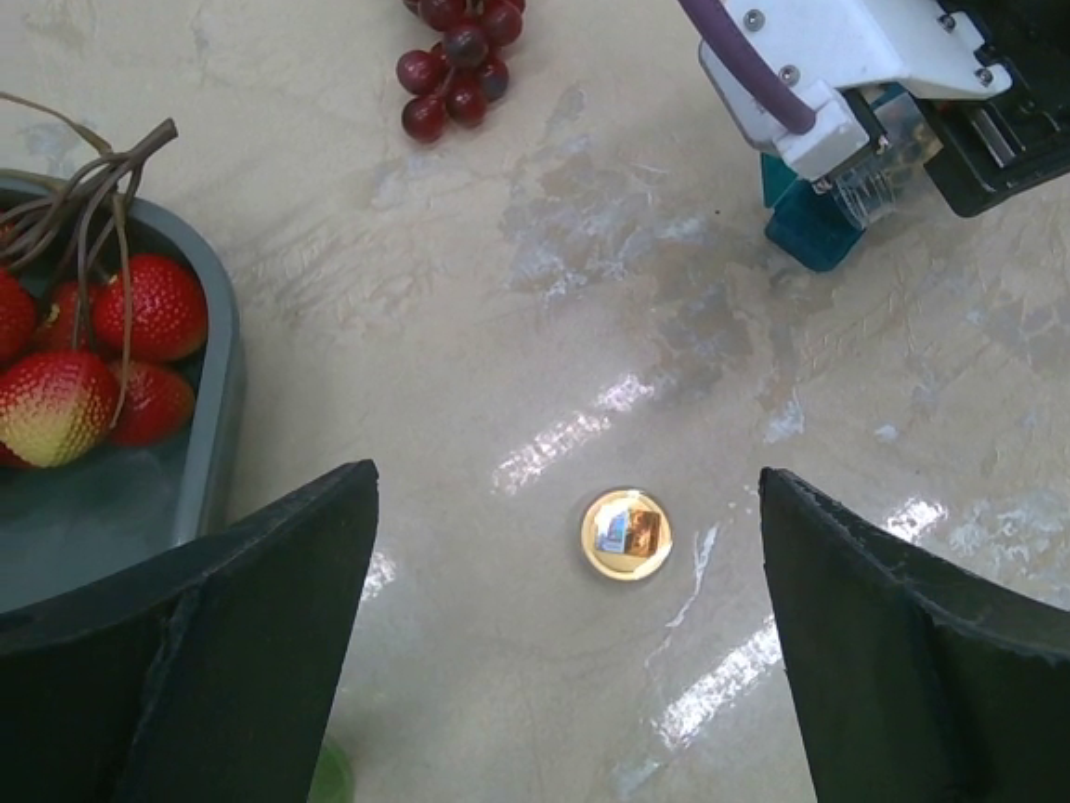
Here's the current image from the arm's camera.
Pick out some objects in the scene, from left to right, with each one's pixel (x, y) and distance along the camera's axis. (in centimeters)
1. red strawberry: [17, 307]; 23.3 cm
2. red strawberry: [54, 408]; 23.7 cm
3. red strawberry: [54, 331]; 26.9 cm
4. gray plastic bin: [90, 519]; 29.3 cm
5. red strawberry: [158, 402]; 27.4 cm
6. red strawberry: [169, 320]; 26.5 cm
7. gold round token: [625, 532]; 29.5 cm

